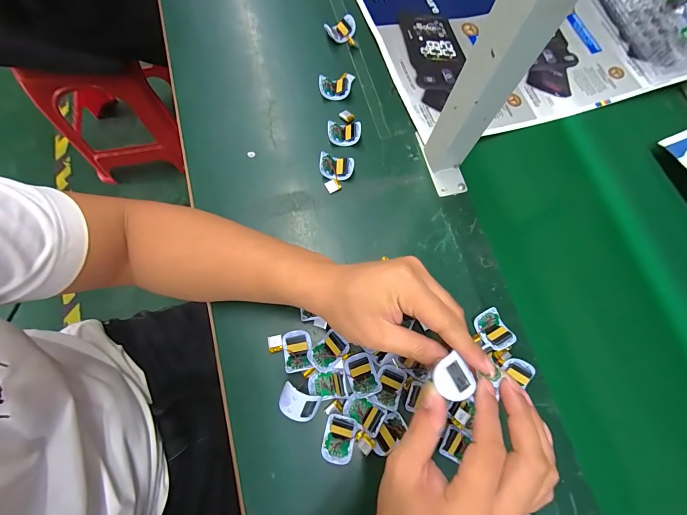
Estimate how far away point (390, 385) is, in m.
0.338
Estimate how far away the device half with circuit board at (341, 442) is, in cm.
33.0
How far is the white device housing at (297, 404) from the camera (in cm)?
33.5
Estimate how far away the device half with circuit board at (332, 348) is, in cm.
35.2
